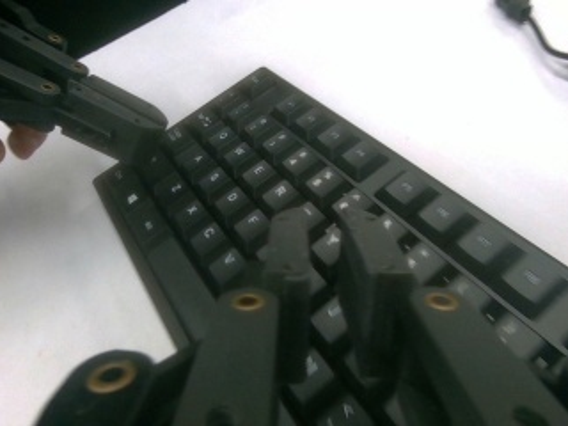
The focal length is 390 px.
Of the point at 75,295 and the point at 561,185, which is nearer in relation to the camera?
the point at 561,185

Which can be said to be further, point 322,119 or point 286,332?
point 322,119

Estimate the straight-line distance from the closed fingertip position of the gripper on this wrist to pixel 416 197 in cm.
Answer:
6.6

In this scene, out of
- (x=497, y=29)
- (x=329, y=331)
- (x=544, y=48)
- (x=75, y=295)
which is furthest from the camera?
(x=497, y=29)

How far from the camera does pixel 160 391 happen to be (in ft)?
0.194

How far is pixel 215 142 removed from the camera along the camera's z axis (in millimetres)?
212

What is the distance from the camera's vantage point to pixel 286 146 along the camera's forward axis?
0.644 ft

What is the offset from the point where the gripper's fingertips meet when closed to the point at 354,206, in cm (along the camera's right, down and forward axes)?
(2.0, -0.9, 5.2)

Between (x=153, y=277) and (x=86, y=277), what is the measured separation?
0.053m

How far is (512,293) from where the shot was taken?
12.9cm

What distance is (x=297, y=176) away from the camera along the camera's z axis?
0.600 ft

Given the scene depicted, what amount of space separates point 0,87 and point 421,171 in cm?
17.8

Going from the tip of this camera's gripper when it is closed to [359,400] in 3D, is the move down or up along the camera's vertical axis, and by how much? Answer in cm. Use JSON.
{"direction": "down", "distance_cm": 5.5}

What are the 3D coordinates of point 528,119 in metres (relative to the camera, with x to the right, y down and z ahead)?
(0.128, -0.049, 0.199)

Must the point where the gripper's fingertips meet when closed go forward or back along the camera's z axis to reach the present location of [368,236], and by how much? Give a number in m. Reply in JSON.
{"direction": "back", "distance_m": 0.023}

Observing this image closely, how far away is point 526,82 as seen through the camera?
21.5cm

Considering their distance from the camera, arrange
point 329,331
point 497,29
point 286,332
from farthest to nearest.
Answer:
point 497,29 > point 329,331 > point 286,332

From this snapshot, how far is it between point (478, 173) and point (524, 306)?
0.080m

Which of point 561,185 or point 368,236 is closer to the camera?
point 368,236

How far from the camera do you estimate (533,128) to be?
0.195 m

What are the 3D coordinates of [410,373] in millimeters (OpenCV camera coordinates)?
(23, 29, 69)

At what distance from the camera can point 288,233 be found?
9.3 cm

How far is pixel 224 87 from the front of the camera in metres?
0.278

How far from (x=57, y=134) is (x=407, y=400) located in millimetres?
305

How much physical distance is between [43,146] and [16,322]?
142 mm

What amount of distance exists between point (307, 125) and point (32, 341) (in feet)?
0.568

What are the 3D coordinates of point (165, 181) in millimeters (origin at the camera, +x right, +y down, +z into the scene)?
(-62, -16, 205)
